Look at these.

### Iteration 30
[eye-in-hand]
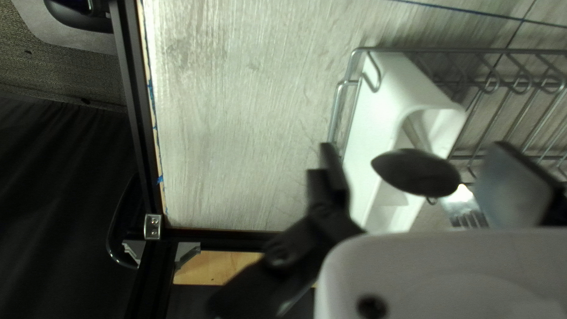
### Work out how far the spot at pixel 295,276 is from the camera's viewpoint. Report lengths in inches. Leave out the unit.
4.1


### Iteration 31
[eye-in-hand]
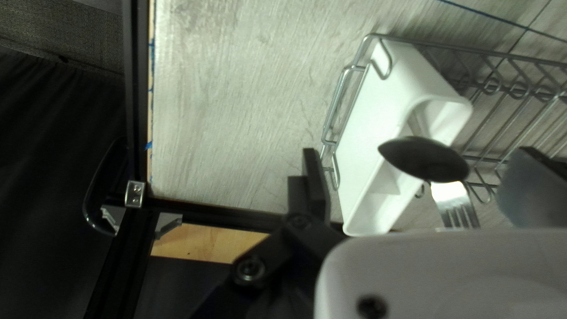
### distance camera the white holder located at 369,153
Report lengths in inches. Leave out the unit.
9.9

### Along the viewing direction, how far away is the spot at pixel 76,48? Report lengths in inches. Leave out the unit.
47.4


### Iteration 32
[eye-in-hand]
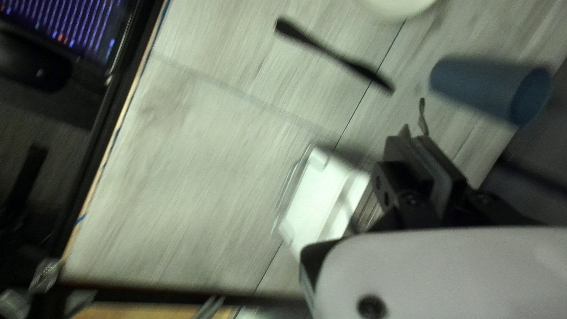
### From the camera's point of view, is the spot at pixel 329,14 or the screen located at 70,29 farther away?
spot at pixel 329,14

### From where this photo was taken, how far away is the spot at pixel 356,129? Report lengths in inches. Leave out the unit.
20.7

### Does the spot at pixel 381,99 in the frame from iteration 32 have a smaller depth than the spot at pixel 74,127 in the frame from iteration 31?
yes


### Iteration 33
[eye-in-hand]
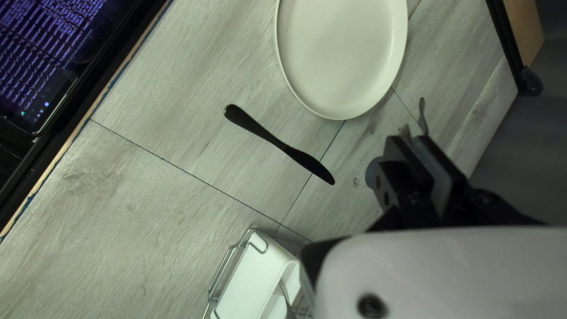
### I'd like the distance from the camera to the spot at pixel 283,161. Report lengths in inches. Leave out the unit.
19.0

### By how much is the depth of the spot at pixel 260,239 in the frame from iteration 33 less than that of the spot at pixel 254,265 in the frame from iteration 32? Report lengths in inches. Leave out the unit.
4.1

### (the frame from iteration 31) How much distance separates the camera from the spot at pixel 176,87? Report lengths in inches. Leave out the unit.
11.9

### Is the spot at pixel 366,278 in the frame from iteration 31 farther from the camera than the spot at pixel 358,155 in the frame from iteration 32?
no

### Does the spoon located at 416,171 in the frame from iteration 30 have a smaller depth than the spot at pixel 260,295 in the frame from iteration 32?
yes

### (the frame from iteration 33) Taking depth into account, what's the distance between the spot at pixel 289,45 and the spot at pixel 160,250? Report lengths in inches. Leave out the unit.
12.7

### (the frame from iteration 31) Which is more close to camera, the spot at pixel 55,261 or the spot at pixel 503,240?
spot at pixel 503,240

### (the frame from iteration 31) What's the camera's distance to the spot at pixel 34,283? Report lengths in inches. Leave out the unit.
26.4

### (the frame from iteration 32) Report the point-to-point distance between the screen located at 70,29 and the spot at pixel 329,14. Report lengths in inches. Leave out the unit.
11.9

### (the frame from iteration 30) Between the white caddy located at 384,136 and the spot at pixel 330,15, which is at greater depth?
spot at pixel 330,15

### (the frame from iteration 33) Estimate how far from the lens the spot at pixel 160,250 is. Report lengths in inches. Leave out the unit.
16.3

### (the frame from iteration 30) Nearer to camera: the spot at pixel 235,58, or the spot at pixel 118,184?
spot at pixel 235,58

